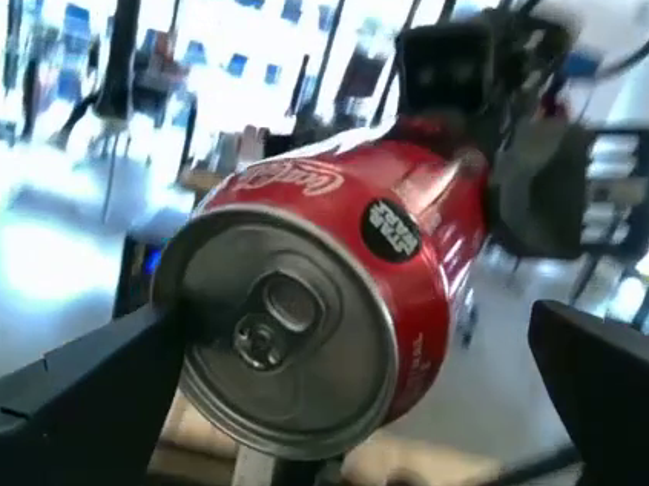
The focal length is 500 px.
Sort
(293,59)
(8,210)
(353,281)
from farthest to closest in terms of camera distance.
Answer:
(293,59) → (8,210) → (353,281)

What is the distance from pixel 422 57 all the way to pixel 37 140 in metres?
3.723

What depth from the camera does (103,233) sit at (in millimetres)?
2687

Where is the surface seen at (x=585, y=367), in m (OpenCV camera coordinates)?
(0.046, 0.022, 0.088)

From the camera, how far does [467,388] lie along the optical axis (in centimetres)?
232.2

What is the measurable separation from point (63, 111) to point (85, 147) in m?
0.272

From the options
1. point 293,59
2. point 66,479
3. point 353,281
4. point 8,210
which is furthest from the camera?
point 293,59

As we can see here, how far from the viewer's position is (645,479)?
0.249 ft

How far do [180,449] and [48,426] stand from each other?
0.629 meters

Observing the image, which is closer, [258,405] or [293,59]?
[258,405]

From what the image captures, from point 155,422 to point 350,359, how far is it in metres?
0.038

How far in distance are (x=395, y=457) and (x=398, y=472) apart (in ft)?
0.093

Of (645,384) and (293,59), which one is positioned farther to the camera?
(293,59)

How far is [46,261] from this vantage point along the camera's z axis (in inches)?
90.88

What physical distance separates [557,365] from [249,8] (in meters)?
3.237

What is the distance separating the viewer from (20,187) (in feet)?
9.417

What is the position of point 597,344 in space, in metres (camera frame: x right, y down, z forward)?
(0.046, 0.017, 0.085)

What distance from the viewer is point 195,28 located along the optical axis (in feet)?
9.829

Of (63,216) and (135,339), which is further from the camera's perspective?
(63,216)

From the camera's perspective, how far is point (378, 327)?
0.279 ft

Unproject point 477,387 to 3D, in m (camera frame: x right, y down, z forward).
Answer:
(0.720, 0.677, 2.360)

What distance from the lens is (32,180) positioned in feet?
9.800

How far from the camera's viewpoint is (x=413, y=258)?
0.299 ft
